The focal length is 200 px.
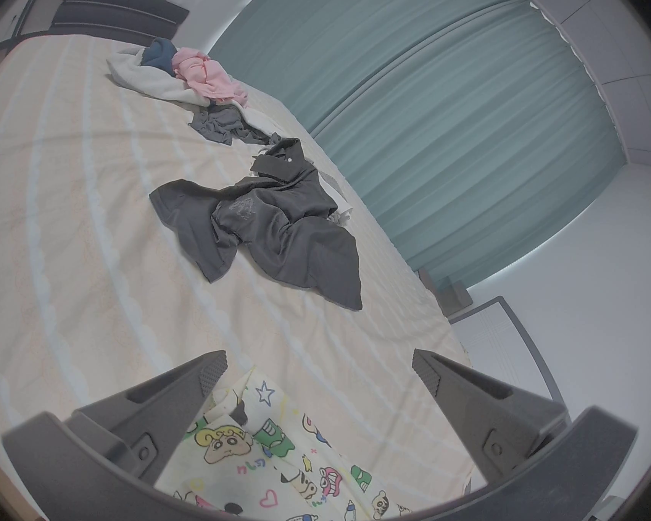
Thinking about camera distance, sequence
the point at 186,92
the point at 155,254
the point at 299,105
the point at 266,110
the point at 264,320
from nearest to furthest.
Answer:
the point at 155,254 < the point at 264,320 < the point at 186,92 < the point at 266,110 < the point at 299,105

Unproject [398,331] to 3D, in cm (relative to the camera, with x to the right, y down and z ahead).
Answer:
(21.7, 21.2, 55.3)

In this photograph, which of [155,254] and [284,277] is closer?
[155,254]

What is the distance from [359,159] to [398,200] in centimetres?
41.5

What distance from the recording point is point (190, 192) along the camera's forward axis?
0.226 meters

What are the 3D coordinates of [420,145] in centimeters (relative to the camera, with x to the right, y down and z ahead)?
(65.7, -78.6, 116.3)

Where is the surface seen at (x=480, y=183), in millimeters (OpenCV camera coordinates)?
(1097, -535, 1124)

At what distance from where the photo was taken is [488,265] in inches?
52.82

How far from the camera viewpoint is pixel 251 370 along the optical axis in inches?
7.69

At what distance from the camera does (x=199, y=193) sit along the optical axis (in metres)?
0.234

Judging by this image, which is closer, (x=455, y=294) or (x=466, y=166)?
(x=466, y=166)

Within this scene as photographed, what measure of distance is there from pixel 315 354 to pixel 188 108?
590 millimetres

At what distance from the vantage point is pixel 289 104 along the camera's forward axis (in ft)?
4.197

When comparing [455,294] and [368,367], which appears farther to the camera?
[455,294]

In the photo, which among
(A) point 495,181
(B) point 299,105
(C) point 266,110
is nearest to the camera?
(C) point 266,110

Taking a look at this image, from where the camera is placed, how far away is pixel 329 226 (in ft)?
1.247

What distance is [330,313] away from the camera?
1.179 feet

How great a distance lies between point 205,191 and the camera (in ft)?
0.791

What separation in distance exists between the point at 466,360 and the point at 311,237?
0.956 m

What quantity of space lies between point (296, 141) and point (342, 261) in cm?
30.4

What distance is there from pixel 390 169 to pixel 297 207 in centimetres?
123.9

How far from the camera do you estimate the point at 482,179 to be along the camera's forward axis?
3.641ft

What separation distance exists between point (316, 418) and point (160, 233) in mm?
304
